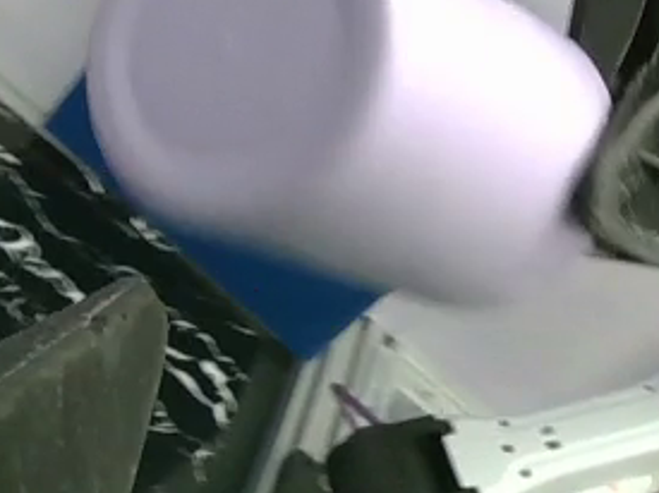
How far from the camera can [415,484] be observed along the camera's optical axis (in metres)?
0.538

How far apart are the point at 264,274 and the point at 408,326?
0.642 ft

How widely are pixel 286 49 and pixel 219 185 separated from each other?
2.6cm

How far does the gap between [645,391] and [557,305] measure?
27.1cm

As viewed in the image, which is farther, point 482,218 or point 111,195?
point 111,195

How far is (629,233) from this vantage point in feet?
0.796

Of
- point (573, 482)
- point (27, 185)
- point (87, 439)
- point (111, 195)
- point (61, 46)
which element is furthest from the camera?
point (61, 46)

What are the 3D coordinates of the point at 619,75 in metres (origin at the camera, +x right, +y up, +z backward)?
(0.086, 0.051, -0.266)

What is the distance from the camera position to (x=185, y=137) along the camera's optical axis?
0.529 ft

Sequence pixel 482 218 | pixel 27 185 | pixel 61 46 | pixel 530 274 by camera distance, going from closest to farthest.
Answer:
pixel 482 218, pixel 530 274, pixel 27 185, pixel 61 46

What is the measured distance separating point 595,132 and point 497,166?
0.163 ft

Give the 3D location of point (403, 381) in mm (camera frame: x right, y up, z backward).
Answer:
(70, -124, -871)

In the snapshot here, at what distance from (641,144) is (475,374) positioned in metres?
0.694

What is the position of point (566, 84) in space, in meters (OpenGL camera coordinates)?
(0.057, 0.039, -0.216)

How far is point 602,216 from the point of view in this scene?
22.8cm

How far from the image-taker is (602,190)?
0.225 meters

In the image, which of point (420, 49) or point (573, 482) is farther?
point (573, 482)

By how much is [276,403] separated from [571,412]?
0.803ft

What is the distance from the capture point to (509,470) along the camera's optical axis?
0.553m

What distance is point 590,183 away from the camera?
22.4 cm

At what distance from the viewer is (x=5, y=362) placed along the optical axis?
0.110 meters

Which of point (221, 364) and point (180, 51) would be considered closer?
point (180, 51)

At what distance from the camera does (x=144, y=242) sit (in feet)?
2.460
